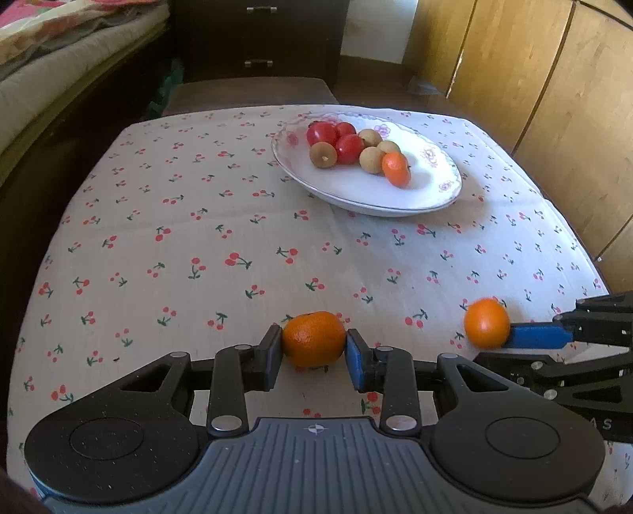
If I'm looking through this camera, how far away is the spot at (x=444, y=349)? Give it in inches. Its depth is about 7.0 in.
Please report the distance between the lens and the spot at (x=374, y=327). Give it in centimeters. Around 18.3 cm.
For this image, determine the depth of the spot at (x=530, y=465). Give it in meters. That's 0.038 m.
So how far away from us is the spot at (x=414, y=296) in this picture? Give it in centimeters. Estimated at 20.2 cm.
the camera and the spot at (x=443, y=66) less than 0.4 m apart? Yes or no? No
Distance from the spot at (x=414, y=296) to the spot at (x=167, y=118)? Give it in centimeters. It's about 38.8 cm.
